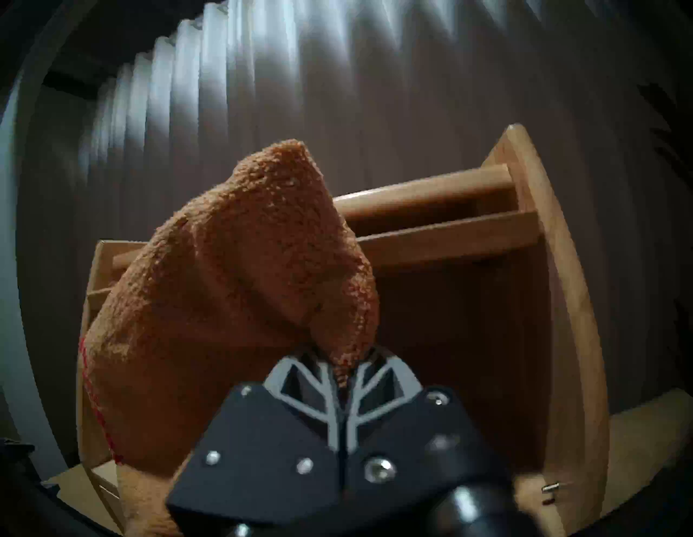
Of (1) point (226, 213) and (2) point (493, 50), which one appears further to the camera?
(2) point (493, 50)

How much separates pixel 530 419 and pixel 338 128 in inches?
45.13

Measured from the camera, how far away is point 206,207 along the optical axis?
0.337 ft

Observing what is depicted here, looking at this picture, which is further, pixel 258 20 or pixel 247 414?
pixel 258 20

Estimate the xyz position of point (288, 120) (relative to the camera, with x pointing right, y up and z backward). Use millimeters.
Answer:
(-241, 650, -1125)

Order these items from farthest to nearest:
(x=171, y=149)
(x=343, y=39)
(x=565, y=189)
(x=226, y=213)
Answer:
(x=171, y=149)
(x=343, y=39)
(x=565, y=189)
(x=226, y=213)

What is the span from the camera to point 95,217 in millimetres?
1548

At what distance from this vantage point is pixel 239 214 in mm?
101

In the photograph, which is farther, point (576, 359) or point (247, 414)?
point (576, 359)

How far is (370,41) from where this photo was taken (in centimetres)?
102.5

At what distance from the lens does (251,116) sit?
1148 mm

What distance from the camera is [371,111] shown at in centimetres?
102.7

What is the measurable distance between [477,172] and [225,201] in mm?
146

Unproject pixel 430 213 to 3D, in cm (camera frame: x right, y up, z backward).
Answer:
(5.8, 3.6, -17.4)

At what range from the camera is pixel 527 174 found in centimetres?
13.4

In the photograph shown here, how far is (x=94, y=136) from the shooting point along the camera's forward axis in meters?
1.578

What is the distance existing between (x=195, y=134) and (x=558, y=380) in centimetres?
160.8

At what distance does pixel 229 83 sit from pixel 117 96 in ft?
3.758

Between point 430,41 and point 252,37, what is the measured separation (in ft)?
2.878

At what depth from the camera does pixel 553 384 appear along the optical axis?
134mm

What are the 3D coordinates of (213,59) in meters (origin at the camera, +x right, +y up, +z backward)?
(-0.692, 1.111, -1.218)

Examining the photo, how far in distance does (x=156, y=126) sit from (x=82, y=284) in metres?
1.247

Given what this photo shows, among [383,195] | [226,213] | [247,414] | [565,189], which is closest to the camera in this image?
[247,414]
